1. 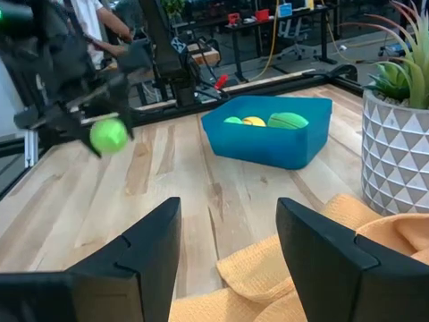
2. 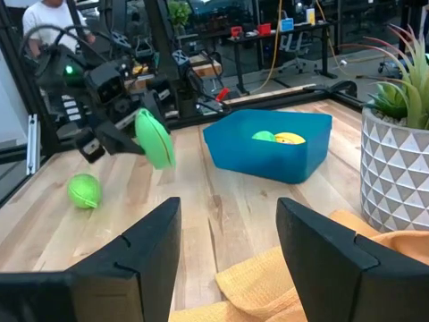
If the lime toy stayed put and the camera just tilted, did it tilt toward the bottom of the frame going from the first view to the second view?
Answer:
No.
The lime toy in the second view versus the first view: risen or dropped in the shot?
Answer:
Dropped.
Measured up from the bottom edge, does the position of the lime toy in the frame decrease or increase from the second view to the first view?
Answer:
Increase.
